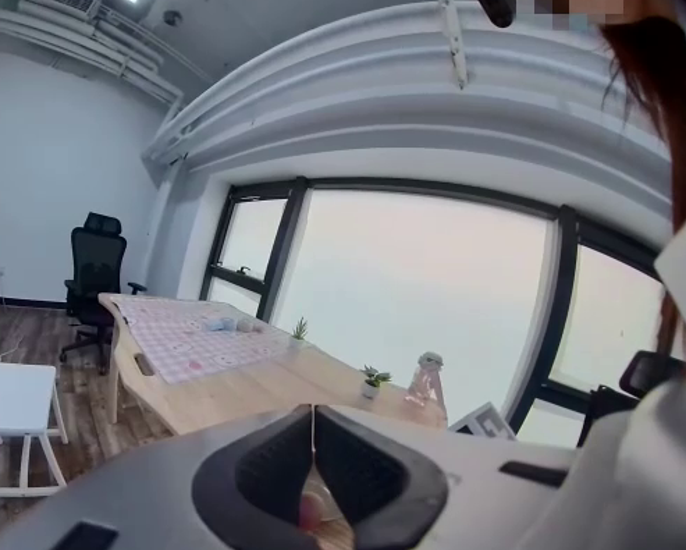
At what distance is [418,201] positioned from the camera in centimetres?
127.4

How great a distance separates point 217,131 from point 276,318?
5.156 feet

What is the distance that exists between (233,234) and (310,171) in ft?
3.43

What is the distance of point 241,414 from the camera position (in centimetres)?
34.4

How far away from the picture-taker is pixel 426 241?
47.75 inches

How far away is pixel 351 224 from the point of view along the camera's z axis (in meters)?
1.43

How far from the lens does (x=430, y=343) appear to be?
110.4cm

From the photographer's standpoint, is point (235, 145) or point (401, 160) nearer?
point (401, 160)

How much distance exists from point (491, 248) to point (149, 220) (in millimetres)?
3267

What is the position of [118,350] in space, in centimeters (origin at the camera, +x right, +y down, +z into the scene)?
(-58.6, 18.3, 34.5)

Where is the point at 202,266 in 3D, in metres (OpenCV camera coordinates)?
(-1.408, -0.116, 1.845)

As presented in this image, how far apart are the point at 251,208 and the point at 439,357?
6.312 ft

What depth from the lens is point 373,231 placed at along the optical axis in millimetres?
1356

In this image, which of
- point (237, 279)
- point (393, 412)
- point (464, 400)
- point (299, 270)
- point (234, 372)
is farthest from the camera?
point (237, 279)

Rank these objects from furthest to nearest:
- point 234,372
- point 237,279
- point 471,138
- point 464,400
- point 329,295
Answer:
1. point 237,279
2. point 329,295
3. point 464,400
4. point 471,138
5. point 234,372

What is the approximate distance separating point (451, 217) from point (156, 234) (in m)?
2.79

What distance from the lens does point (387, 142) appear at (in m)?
1.02

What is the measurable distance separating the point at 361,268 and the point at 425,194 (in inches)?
23.69

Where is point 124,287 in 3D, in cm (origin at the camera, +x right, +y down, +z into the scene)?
(-264.5, 6.9, 176.5)

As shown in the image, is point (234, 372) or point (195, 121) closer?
point (234, 372)

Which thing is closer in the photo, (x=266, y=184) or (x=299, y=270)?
(x=299, y=270)

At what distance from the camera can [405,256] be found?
124.8 cm

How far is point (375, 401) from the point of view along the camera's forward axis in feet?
1.93
